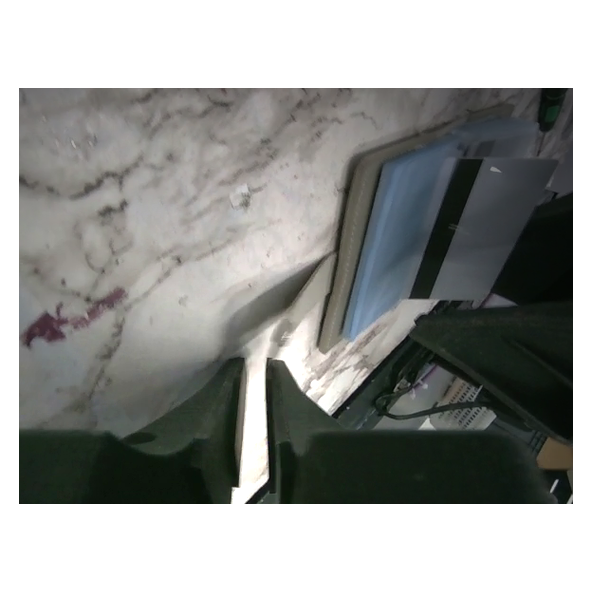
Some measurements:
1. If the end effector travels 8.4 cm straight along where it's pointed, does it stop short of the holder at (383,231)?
no
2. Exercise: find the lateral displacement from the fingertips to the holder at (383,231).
That's 5.4 cm to the right.
